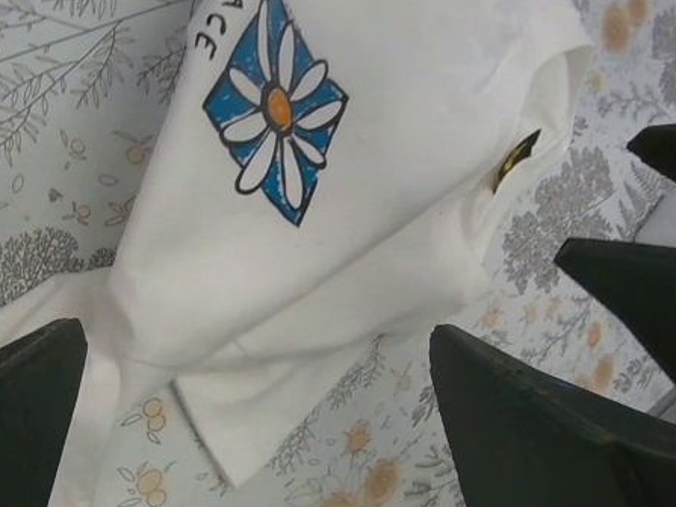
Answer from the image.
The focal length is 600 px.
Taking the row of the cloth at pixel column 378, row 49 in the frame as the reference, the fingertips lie below it.
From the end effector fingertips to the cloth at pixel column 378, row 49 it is 19 cm.
